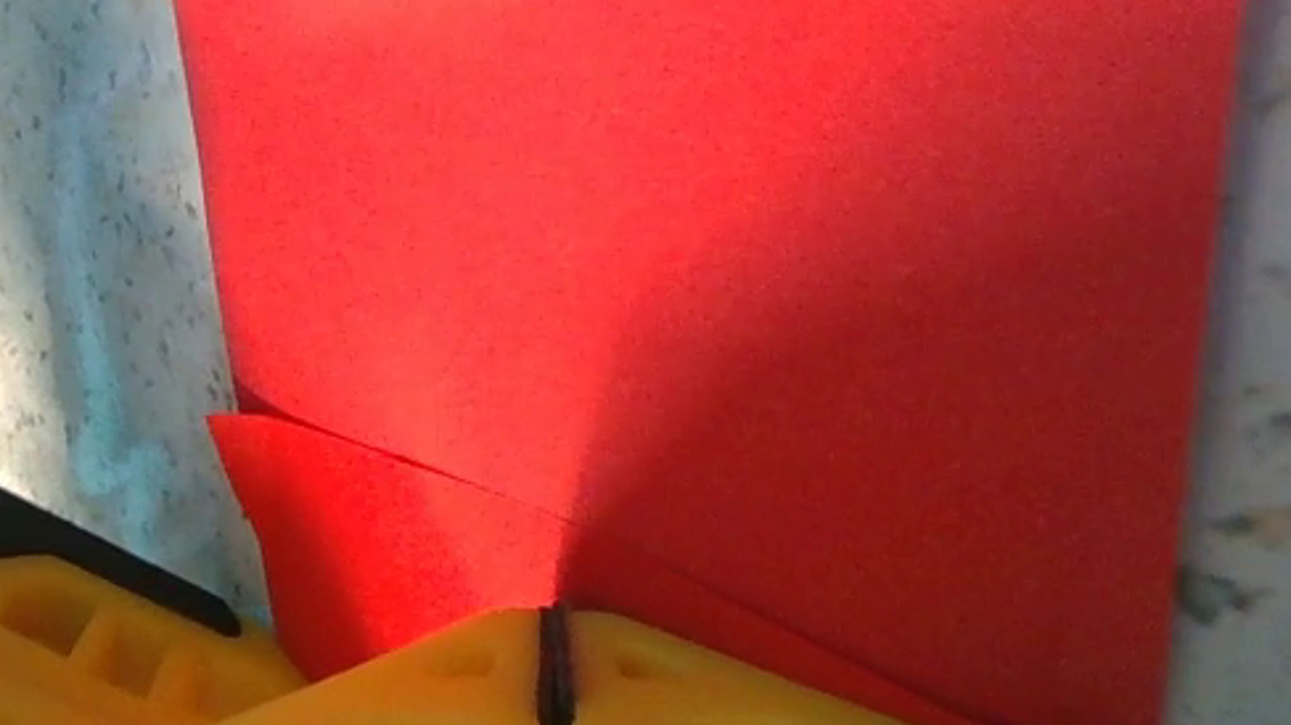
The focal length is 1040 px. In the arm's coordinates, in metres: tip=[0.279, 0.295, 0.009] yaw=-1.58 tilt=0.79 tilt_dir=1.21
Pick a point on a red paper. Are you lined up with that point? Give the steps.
Red paper: at (710, 30)
Where the gripper would land if lowered vertically: (567, 655)
Gap right in the picture ≈ 0.015 m
Gap up in the picture ≈ 0.055 m
Picture right, in the arm's axes = (cos(yaw), sin(yaw)) = (cos(-1.58), sin(-1.58)) = (-0.009, -1.000)
Picture up, in the arm's axes = (-sin(yaw), cos(yaw)) = (1.000, -0.009)
Move = gap right × picture right + gap up × picture up = 0.015 × (-0.009, -1.000) + 0.055 × (1.000, -0.009) = (0.055, -0.015) m
Goal = tip + move = (0.279, 0.295) + (0.055, -0.015) = (0.334, 0.280) m
Distance to move = √(0.055² + (-0.015)²) = 0.057 m
Lined up (within 0.02 m)? 0.057 ≥ 0.02, so no
